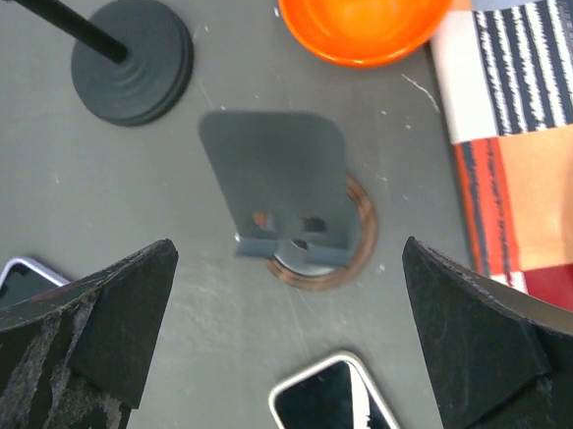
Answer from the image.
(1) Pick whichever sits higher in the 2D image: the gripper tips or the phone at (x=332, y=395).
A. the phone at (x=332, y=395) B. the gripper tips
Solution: B
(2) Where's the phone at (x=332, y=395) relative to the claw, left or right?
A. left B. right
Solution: B
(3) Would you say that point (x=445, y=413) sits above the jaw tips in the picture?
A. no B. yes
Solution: A
